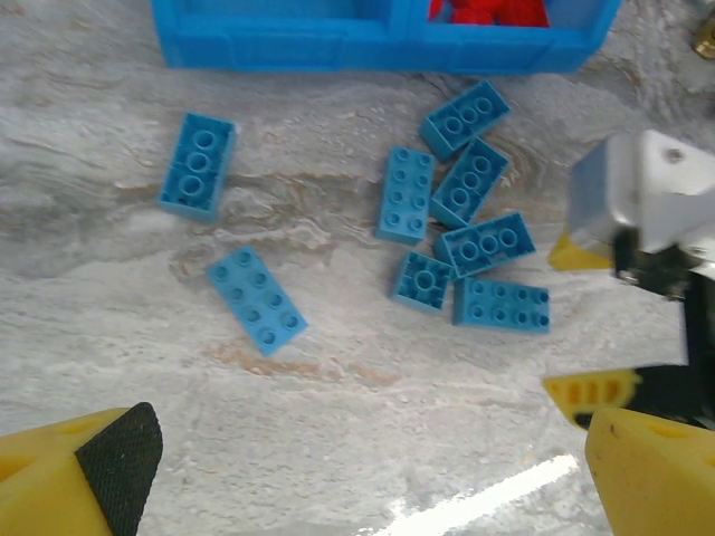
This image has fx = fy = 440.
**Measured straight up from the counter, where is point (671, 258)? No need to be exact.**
approx. 7 in

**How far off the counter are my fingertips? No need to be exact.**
approx. 8 in

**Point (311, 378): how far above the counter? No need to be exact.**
approx. 0 in

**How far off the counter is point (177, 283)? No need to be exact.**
approx. 0 in

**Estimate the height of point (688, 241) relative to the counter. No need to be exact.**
approx. 7 in

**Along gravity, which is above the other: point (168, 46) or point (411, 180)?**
point (168, 46)

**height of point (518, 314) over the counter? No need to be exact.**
approx. 1 in

